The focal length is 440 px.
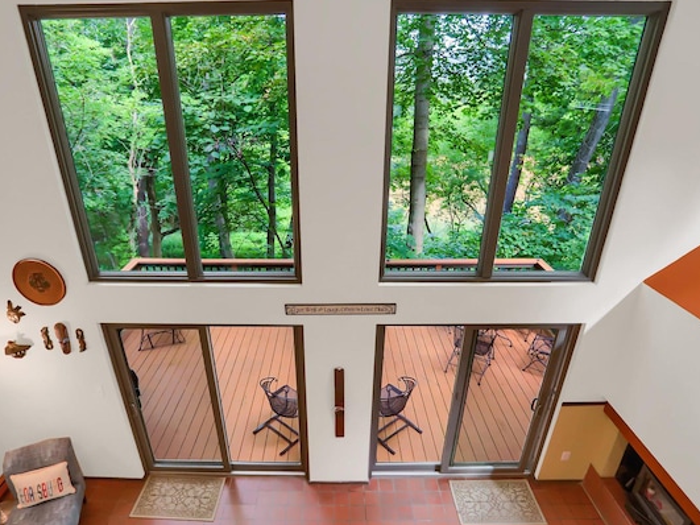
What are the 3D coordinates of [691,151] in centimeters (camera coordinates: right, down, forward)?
(252, -82, 335)

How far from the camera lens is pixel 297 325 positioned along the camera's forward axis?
12.8 ft

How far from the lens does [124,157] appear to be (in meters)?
3.47

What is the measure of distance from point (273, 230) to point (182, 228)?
76 centimetres

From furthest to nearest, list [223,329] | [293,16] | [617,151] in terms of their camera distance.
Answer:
[223,329]
[617,151]
[293,16]

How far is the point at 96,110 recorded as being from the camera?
131 inches

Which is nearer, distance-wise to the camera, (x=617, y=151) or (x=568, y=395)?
(x=617, y=151)

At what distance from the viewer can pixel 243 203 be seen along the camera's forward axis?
366cm

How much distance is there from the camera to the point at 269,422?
5193 millimetres

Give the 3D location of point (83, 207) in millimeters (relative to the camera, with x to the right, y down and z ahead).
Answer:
(-2222, -456, 3529)

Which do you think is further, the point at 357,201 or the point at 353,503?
the point at 353,503

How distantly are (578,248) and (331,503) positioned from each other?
343cm

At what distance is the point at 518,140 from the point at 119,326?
381cm

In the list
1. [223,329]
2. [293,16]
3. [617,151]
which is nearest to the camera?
[293,16]

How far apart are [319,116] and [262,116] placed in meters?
0.53

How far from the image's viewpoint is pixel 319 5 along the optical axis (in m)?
2.88

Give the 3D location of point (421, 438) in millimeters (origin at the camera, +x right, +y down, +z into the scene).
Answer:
(829, 2075, 5187)

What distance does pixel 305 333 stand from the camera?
12.9ft

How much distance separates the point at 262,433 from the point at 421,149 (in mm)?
3689

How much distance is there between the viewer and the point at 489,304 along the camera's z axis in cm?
388

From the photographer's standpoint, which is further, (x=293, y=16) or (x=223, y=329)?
(x=223, y=329)

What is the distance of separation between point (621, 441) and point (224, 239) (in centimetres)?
424

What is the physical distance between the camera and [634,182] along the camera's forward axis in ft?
11.3
